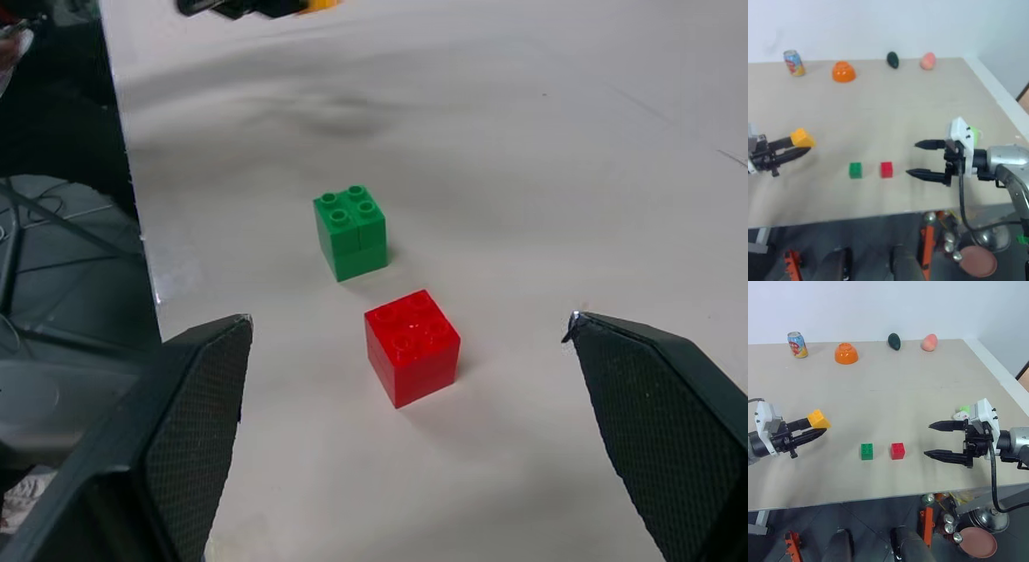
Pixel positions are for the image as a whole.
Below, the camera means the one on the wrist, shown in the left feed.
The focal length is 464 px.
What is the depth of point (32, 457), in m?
0.39
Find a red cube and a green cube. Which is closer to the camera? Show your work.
Red cube: at (412, 347), depth ≈ 18.3 cm
Green cube: at (348, 232), depth ≈ 23.6 cm
Depths: 18.3 < 23.6
Closer: red cube
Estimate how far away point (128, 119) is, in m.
0.39
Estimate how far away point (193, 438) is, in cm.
6.8
